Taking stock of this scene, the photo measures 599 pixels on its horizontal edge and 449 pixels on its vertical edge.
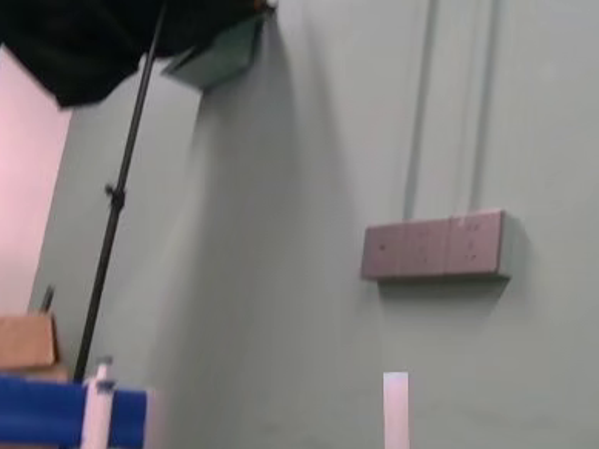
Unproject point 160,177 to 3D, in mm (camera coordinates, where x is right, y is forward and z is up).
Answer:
(-412, 1889, 137)

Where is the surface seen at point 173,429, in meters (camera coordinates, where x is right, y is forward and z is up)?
(-0.296, 1.421, -0.484)

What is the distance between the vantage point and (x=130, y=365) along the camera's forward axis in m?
1.704

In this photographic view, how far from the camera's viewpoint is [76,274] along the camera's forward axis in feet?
7.566

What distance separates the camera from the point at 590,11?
0.830 meters

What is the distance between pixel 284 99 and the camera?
4.701ft

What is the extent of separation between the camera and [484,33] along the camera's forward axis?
982 millimetres

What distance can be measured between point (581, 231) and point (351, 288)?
1.402ft

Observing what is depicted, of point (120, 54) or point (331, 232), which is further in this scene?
point (120, 54)

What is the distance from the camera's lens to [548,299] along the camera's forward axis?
0.751m

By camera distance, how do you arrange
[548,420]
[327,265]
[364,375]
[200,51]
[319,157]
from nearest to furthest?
[548,420], [364,375], [327,265], [319,157], [200,51]

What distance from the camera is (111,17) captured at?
1.329 meters

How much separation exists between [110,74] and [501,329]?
1024mm

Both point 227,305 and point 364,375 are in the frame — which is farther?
point 227,305

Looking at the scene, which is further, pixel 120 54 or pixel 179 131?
pixel 179 131

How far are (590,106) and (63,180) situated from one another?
2390 millimetres

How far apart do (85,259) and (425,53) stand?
1599mm

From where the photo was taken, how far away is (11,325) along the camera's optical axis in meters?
1.841

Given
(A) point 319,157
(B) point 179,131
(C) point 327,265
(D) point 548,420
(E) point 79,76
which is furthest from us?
(B) point 179,131

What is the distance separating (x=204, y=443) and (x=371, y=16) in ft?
3.160

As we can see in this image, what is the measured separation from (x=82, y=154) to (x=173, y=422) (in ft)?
4.942

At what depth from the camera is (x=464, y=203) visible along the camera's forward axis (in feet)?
2.999

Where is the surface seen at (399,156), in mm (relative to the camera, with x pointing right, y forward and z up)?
(176, 1063, 119)
